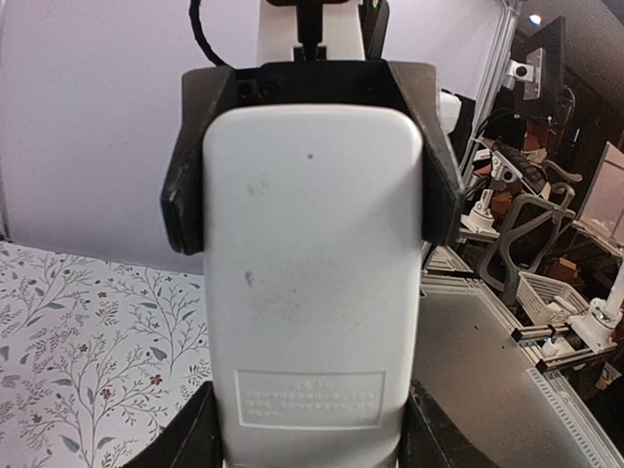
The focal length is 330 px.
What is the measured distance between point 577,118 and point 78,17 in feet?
15.76

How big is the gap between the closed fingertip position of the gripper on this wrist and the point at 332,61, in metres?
0.12

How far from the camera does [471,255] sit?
1652 mm

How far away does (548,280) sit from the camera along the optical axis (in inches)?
43.59

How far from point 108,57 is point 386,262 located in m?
0.65

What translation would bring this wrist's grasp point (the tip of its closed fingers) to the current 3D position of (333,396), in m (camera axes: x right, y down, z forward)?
(0.006, -0.010, -0.016)

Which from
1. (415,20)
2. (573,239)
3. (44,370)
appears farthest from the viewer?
(573,239)

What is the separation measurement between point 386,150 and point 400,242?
2.1cm

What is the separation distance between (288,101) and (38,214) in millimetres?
741

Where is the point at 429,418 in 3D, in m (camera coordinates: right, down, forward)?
(0.029, 0.047, 0.069)

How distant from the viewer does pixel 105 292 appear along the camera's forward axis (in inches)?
20.14

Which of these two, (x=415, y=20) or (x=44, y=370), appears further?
(x=415, y=20)

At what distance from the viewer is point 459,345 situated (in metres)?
0.62

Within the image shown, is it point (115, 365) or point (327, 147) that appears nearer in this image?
point (327, 147)

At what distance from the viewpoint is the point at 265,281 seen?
0.07 metres

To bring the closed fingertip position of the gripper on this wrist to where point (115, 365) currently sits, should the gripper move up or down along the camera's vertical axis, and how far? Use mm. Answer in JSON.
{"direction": "down", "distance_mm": 143}

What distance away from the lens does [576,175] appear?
1.37m

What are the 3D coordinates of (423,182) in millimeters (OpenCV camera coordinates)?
(30, -12, 82)

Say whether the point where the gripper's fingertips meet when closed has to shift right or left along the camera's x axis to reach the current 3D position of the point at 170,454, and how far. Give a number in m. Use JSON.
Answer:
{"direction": "left", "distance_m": 0.030}

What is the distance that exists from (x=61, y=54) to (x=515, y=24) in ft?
3.08

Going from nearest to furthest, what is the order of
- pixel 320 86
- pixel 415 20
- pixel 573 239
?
1. pixel 320 86
2. pixel 415 20
3. pixel 573 239

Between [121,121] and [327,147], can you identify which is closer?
[327,147]

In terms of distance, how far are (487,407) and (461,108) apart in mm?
498

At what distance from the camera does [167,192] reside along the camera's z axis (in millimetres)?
71

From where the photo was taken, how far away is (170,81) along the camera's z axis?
0.53 m

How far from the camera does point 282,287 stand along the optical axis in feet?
0.25

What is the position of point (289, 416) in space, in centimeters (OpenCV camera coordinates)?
(-0.5, 4.9, 7.7)
